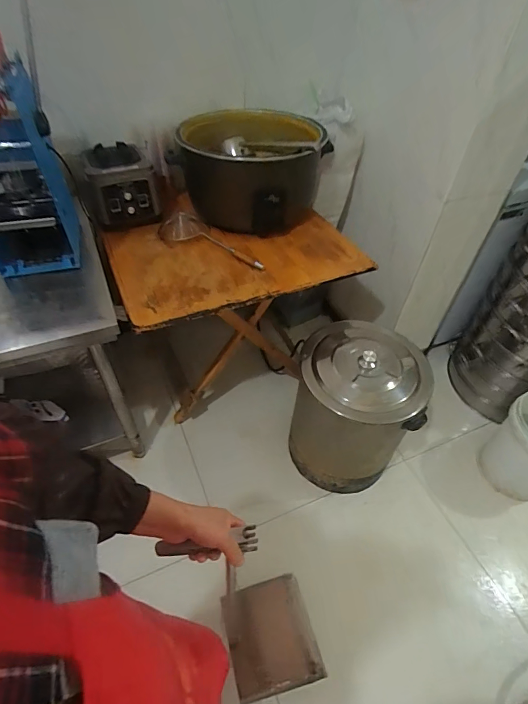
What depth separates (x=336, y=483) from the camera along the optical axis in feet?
4.66

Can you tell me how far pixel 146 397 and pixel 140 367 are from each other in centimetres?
12.7

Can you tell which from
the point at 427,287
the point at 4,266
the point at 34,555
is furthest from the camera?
the point at 427,287

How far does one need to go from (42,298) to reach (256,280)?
567 mm

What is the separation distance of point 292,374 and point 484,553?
3.127 feet

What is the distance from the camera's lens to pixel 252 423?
1.66m

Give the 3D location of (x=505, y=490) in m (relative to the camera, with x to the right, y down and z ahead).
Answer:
(0.923, 0.528, 1.516)

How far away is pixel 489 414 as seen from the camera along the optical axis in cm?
172.4

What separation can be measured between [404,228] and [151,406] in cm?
121.9

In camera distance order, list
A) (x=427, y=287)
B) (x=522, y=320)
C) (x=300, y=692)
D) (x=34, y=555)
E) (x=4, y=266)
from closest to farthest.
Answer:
(x=34, y=555) → (x=4, y=266) → (x=300, y=692) → (x=522, y=320) → (x=427, y=287)

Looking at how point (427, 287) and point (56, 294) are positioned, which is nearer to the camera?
point (56, 294)

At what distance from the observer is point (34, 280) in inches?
41.38

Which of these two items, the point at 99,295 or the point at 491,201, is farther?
the point at 491,201

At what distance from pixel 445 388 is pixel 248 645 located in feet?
4.42

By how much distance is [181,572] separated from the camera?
41.84 inches

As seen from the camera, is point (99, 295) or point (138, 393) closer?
point (99, 295)

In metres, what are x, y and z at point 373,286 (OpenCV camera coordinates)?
(0.477, -0.282, 1.724)

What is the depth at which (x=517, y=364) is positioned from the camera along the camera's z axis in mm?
1532

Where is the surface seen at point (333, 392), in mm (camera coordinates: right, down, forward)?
(213, 124, 1217)

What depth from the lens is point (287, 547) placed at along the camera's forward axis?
53.53 inches

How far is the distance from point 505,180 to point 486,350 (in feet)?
2.21

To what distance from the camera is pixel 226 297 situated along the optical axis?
3.652 feet

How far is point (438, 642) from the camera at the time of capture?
122.8 centimetres
